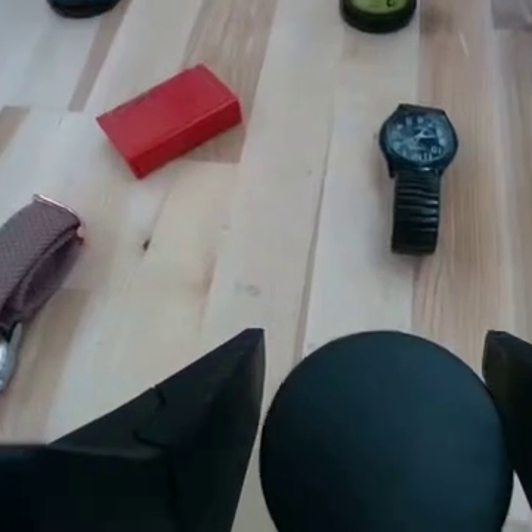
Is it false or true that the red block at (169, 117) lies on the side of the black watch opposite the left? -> false
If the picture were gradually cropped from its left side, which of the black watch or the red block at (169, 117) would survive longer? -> the black watch
